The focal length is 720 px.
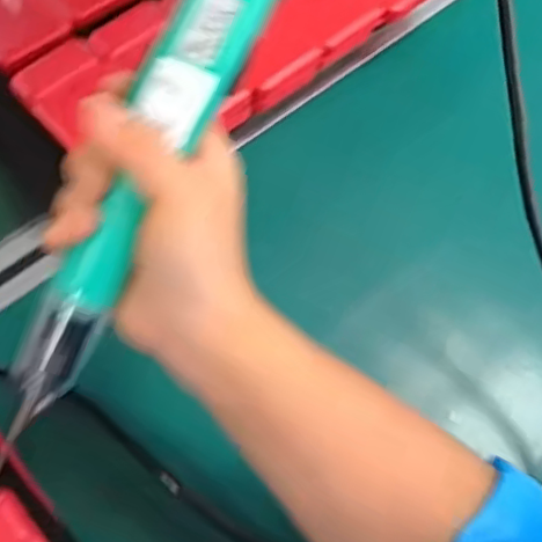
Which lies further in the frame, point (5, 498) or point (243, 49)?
point (5, 498)

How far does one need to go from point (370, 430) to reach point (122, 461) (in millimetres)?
227

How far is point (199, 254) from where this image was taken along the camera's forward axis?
0.934 ft

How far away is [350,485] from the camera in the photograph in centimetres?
31.2

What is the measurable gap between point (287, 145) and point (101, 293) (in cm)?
26.9

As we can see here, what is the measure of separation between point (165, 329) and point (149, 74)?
0.348 ft

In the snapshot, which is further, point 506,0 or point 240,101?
point 240,101

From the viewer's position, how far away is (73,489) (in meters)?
0.468

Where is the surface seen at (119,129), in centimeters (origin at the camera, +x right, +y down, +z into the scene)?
(-6.1, -5.7, 28.3)

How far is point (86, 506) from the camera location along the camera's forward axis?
46.9 cm

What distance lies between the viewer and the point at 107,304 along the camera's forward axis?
1.025ft

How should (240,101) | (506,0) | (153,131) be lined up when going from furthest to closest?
(240,101) → (506,0) → (153,131)

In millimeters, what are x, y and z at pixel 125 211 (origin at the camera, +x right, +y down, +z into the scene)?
(-61, -25, 298)

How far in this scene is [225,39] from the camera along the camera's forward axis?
0.952 feet

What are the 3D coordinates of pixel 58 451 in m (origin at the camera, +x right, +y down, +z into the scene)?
(-0.135, 0.113, 0.468)

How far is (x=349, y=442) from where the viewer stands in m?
0.303

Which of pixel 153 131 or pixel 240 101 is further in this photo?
pixel 240 101

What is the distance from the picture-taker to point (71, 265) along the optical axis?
1.010 feet

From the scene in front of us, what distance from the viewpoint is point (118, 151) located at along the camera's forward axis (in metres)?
0.284

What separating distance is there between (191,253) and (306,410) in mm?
80

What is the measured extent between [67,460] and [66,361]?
17.7cm

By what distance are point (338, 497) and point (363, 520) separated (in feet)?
0.046

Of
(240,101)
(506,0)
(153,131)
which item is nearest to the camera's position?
(153,131)
